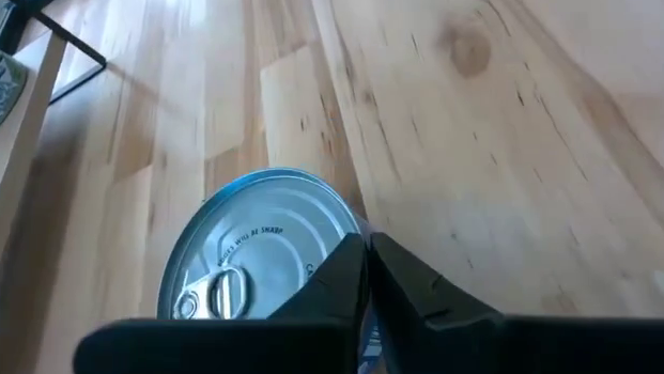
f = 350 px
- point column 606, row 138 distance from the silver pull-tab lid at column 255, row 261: 13cm
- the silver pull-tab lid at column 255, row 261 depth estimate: 12cm
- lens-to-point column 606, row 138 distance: 12cm
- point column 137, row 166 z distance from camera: 23cm
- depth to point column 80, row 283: 21cm
